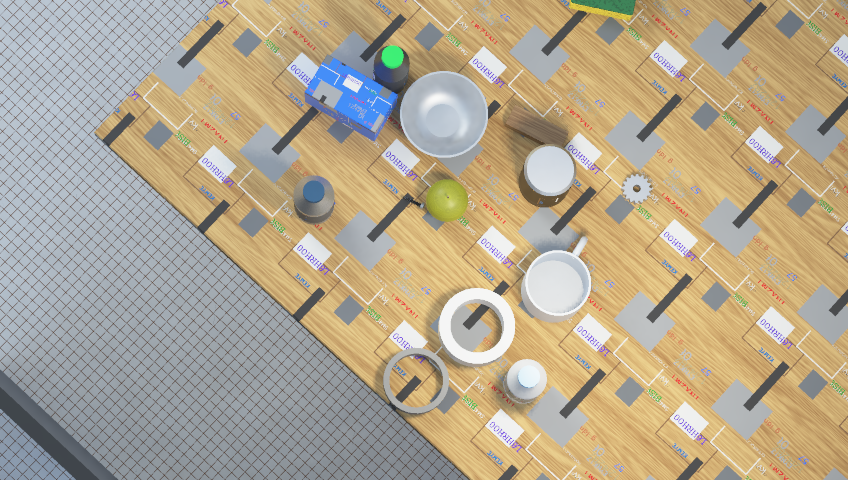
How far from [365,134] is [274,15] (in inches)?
8.71

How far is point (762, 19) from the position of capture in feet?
12.506

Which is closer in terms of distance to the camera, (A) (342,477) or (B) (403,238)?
(B) (403,238)

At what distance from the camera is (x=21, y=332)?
15.117 ft

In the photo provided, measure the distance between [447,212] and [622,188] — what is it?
257 millimetres

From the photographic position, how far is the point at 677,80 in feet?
12.448

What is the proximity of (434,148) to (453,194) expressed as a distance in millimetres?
87

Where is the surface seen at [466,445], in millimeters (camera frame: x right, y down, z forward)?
(60, 290, 3706)

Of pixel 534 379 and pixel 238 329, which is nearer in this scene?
pixel 534 379

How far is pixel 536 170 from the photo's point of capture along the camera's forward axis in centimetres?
365.5

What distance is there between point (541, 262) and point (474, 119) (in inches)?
8.92

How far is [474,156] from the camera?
12.359 feet

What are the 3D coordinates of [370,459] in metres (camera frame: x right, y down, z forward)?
(-0.094, 0.385, 4.597)

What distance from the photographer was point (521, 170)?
3.719 meters

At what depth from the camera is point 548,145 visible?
366.2cm

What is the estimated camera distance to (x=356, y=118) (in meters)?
3.696
